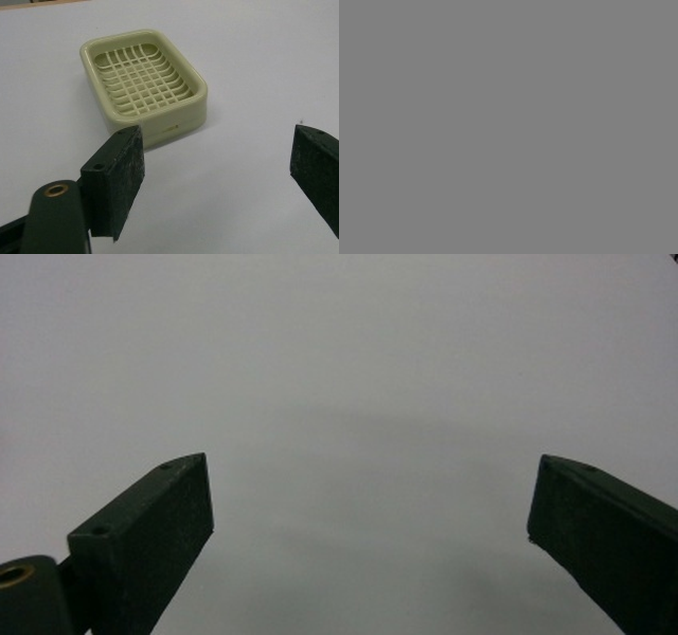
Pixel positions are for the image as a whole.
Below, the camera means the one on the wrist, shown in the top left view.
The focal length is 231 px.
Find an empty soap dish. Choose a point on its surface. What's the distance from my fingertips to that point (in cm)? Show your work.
Where the fingertips would meet: at (213, 142), depth: about 11.4 cm
Empty soap dish: at (144, 86), depth: about 21.0 cm
Forward = object depth - fingertip depth = 21.0 - 11.4 = 9.6 cm
Right of the fingertips: about -5.5 cm
Down from the fingertips: about -4.5 cm
Straight-line distance = sqrt(forward^2 + right^2 + down^2) = sqrt(9.6^2 + (-5.5)^2 + (-4.5)^2) = 11.9 cm
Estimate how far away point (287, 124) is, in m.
0.211
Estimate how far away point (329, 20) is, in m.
0.359
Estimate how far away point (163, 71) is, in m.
0.224
